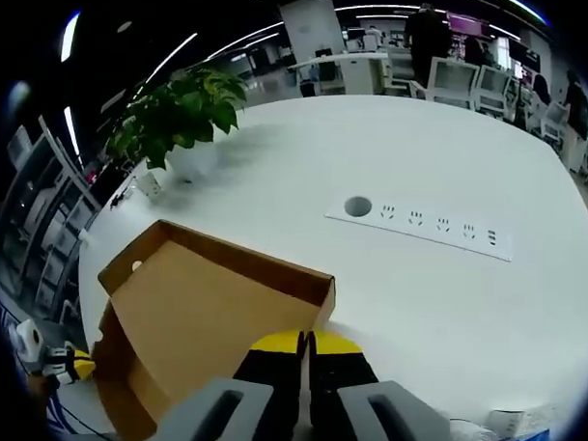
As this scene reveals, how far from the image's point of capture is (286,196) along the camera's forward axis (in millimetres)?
355

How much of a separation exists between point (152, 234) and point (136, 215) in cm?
43.4

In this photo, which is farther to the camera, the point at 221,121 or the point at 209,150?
the point at 209,150

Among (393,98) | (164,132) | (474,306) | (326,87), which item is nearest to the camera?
(474,306)

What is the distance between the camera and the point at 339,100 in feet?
2.11

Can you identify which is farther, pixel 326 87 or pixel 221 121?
pixel 326 87

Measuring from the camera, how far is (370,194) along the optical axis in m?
0.30

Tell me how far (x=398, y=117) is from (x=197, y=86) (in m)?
0.52

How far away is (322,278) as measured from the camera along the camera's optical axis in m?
0.14

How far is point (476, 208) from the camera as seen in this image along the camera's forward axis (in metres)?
0.22

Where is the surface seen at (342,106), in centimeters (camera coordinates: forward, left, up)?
(59.4, -15.4, 38.4)

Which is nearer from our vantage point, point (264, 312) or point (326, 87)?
point (264, 312)

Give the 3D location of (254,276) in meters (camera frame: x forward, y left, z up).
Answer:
(0.195, 0.039, -0.055)

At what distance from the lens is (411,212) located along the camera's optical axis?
0.26 meters

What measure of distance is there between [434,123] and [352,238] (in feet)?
1.44

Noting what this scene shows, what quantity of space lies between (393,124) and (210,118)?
448mm

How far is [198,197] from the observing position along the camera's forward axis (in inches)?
18.07

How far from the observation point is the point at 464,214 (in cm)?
22.5

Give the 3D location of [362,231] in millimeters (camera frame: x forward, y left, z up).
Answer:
(264, -92, -14)

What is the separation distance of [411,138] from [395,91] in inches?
105.61

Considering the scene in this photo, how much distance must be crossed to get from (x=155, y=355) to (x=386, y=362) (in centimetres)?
23.1

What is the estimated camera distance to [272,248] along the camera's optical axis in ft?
0.95

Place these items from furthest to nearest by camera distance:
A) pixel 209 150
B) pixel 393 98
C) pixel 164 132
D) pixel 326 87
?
pixel 326 87 > pixel 393 98 > pixel 209 150 > pixel 164 132
